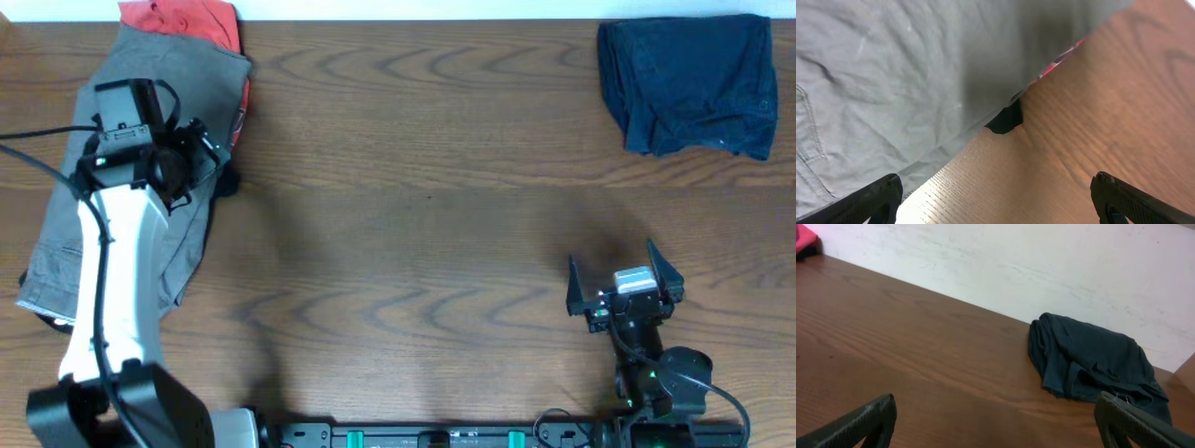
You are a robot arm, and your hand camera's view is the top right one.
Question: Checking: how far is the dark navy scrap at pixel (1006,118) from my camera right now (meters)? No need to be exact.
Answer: ~0.25 meters

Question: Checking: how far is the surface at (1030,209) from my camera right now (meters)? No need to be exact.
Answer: ~0.27 meters

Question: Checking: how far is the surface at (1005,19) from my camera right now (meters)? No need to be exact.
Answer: ~0.24 meters

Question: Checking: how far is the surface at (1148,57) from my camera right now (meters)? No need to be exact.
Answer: ~0.31 meters

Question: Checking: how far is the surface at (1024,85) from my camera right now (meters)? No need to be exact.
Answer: ~0.24 meters

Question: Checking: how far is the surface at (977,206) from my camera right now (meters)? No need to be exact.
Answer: ~0.26 meters

